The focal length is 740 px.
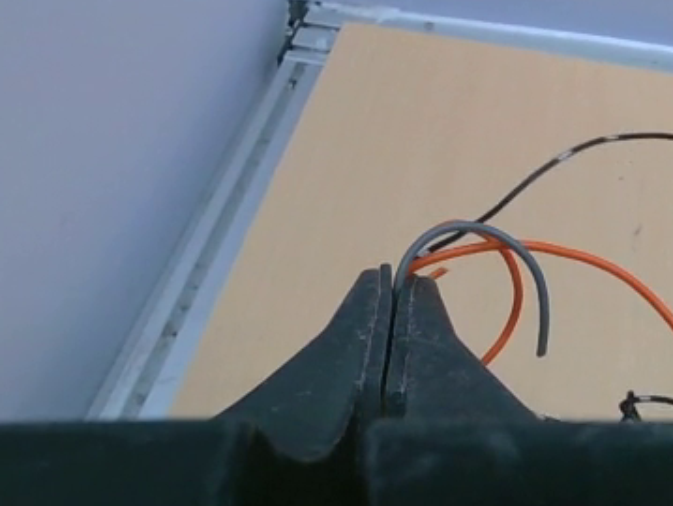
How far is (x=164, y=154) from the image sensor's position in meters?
0.428

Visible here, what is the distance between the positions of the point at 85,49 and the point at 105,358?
0.162 m

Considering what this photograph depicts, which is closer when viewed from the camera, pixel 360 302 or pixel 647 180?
pixel 360 302

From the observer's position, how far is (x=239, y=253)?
1.365 feet

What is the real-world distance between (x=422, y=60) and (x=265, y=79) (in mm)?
121

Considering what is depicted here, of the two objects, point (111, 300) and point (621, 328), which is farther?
point (111, 300)

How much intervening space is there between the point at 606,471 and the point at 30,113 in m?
0.317

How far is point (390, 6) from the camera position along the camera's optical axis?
0.570m

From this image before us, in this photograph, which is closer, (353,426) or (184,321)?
(353,426)

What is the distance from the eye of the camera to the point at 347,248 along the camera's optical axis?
414 millimetres

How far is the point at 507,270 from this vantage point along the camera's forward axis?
398mm

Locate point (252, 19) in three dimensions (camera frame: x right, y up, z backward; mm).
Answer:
(-59, 164, -517)

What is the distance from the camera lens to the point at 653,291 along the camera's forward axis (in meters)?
0.385

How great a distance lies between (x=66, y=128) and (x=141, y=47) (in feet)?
0.232

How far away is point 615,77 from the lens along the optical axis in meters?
0.497

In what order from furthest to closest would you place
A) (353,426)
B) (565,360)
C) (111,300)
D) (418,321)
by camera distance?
(111,300)
(565,360)
(418,321)
(353,426)

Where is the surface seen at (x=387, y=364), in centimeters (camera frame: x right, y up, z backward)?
(0.7, -1.5, -9.8)

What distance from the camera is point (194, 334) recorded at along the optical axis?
39.5cm

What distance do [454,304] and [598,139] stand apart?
6.46 inches

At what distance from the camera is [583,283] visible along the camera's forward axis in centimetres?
39.0

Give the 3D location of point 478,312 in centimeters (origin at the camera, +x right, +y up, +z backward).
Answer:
(7.5, -3.1, -38.3)

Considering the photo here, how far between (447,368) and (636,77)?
1.543 feet

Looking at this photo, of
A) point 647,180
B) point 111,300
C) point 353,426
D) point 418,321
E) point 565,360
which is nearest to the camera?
point 353,426
